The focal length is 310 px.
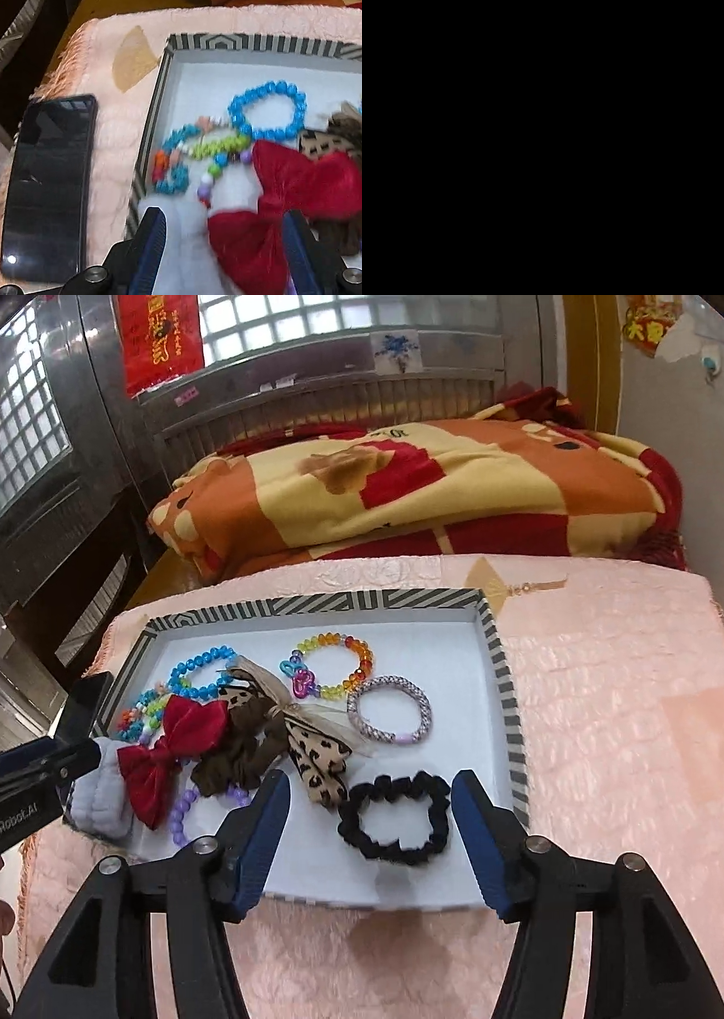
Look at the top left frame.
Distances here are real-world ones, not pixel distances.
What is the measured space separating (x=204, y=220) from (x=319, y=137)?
0.107 m

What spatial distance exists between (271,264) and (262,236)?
1.7cm

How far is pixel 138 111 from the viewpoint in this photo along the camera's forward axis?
260mm

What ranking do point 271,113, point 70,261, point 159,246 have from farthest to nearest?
point 271,113 → point 70,261 → point 159,246

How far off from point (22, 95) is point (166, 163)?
0.299 meters

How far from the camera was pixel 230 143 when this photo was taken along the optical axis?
224 mm

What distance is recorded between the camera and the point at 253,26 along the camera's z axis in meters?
0.265

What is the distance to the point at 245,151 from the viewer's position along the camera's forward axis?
220 mm

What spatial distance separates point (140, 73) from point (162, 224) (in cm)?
18.8

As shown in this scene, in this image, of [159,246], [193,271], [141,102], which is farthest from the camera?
[141,102]

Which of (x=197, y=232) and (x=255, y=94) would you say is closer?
(x=197, y=232)

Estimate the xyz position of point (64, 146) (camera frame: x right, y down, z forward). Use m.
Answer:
(-0.097, -0.001, 0.245)

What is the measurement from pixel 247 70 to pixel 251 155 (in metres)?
0.088

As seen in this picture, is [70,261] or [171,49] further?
[171,49]

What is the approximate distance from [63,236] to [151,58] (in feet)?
0.576

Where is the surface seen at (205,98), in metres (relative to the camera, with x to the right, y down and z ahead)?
(0.020, -0.040, 0.256)

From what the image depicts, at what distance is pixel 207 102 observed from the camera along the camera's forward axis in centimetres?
25.4

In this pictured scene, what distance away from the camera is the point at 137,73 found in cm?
27.9

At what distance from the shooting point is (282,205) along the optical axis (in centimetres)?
17.7

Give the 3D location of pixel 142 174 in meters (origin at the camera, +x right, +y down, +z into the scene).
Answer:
(-0.025, 0.018, 0.202)

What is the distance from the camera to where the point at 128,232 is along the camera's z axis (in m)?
0.174

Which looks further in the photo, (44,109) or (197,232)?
(44,109)

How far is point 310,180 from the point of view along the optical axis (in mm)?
180
